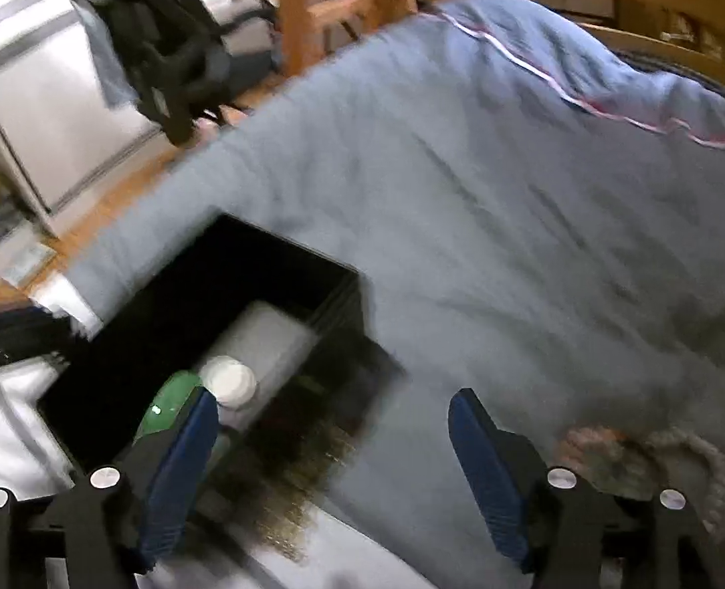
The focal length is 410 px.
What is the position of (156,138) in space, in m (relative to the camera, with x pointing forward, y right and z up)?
(1.870, -1.069, 0.828)

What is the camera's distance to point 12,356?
105 millimetres

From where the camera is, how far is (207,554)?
0.178 metres

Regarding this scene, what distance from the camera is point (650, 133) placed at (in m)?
0.342

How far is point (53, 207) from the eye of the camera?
1.525 meters

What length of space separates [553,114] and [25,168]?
199.7cm

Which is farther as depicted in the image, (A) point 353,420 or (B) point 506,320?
(B) point 506,320

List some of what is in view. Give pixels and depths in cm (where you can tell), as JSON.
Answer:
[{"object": "box", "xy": [215, 291], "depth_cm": 26.6}, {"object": "beaded bracelet", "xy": [697, 458]}]

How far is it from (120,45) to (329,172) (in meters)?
1.195

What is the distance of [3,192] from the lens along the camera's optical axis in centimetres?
137.2

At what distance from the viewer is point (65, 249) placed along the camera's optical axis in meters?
1.474

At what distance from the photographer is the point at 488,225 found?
29.4 cm

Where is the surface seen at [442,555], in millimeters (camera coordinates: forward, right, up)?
(164, 39, -123)

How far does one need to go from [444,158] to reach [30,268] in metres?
1.889

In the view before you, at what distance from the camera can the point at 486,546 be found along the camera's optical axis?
0.164 metres

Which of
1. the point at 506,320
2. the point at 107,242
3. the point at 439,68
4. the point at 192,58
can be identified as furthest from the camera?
the point at 192,58

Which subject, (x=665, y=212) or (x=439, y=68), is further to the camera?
(x=439, y=68)

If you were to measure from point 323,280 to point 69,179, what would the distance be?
1.982 meters
